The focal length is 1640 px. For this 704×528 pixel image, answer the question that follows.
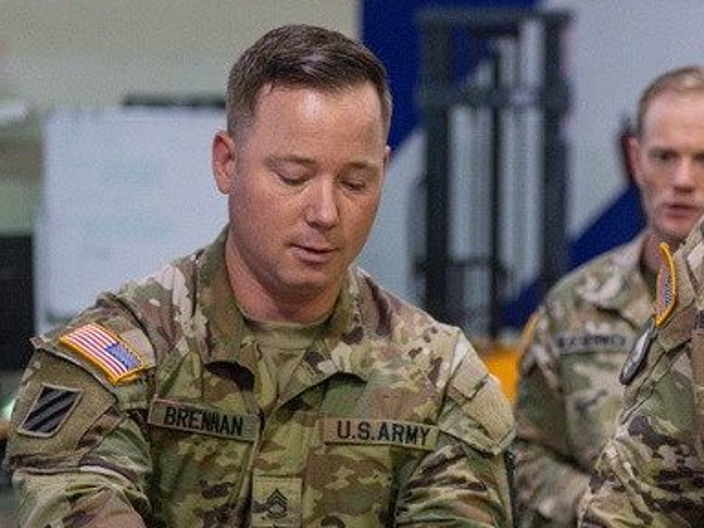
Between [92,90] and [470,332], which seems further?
[92,90]

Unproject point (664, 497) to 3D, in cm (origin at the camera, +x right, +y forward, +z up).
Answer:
(32, 163, -24)

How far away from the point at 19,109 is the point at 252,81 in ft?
19.6

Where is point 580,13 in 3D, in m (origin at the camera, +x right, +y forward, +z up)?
(0.95, 6.82, 1.05)

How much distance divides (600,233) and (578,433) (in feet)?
14.2

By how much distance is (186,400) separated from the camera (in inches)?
69.5

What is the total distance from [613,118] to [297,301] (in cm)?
515

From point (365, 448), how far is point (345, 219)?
26 cm

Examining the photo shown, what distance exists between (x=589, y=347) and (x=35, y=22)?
221 inches

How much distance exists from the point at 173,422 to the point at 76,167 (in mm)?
5706

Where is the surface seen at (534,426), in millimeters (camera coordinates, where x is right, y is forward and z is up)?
(303, 2713, -270)

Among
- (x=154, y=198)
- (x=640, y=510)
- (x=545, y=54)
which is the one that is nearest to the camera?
(x=640, y=510)

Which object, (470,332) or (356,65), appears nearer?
(356,65)

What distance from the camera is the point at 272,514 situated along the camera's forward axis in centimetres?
178

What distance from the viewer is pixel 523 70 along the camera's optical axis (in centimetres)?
699

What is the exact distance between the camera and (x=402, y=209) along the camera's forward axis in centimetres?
721

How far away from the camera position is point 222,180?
1813mm

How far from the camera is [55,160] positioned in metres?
7.38

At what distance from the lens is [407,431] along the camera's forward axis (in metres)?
1.78

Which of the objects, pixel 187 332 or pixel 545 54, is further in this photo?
pixel 545 54

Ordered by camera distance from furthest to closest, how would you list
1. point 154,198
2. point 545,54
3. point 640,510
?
point 154,198 > point 545,54 > point 640,510

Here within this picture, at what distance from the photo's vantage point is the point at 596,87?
6777 mm

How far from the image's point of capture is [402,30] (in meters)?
7.12
